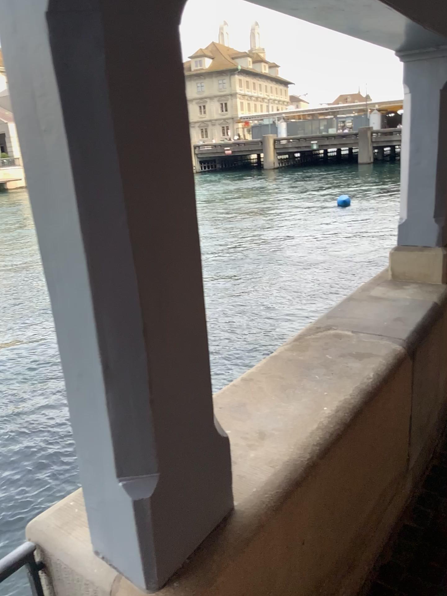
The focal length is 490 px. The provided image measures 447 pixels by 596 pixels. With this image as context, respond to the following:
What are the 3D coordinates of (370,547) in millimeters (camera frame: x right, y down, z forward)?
(523, 889, 1774)

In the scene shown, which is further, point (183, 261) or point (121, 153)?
point (183, 261)

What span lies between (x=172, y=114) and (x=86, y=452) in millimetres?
626

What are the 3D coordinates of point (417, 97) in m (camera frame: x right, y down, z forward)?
(0.93, -0.96, 2.36)

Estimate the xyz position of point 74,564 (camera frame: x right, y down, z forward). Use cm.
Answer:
(-31, 55, 102)

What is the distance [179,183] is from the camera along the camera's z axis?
81 cm

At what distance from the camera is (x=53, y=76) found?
676mm

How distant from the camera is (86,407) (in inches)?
34.6

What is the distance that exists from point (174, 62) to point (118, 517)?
789mm

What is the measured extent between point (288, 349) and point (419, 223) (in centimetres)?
117

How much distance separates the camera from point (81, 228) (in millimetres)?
734

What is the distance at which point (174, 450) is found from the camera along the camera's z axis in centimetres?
91

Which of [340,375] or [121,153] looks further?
[340,375]

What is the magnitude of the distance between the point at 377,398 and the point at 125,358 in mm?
1112

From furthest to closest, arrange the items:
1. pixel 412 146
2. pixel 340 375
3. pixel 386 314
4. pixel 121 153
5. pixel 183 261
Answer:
pixel 412 146 → pixel 386 314 → pixel 340 375 → pixel 183 261 → pixel 121 153

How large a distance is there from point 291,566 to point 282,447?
286 millimetres

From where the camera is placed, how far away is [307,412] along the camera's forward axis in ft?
4.75

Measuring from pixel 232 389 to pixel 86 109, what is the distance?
110 centimetres

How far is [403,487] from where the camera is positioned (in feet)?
6.73

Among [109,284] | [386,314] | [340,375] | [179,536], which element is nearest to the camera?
[109,284]

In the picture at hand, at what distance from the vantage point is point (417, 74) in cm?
233

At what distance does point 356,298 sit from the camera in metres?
2.34

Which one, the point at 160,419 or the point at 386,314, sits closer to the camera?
the point at 160,419
